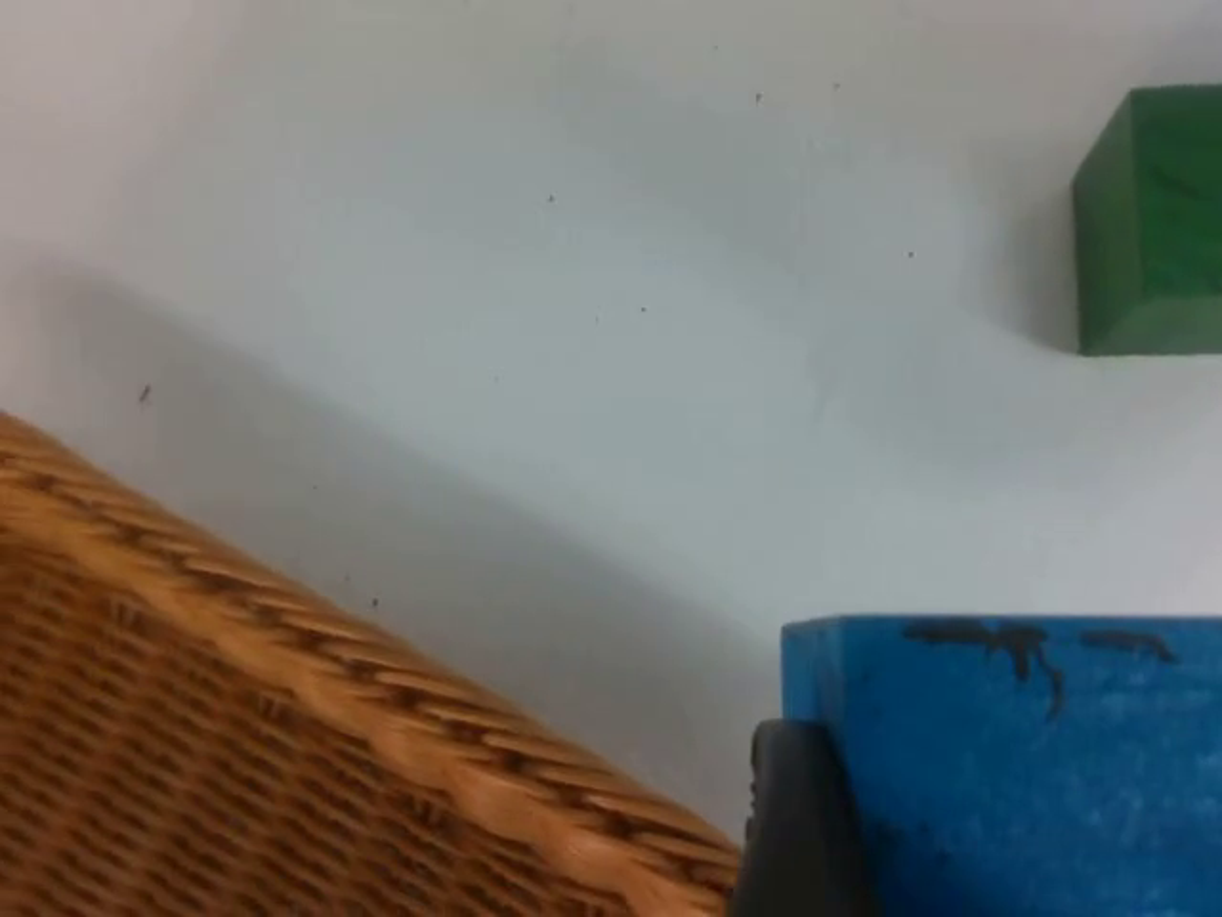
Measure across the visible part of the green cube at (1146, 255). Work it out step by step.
Real span: about 6.4 cm
Edges: (1146, 88), (1146, 354)
Apparent span = 354 - 88 = 266 px
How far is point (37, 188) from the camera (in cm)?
34.3
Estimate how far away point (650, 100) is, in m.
0.325
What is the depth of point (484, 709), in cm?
24.0
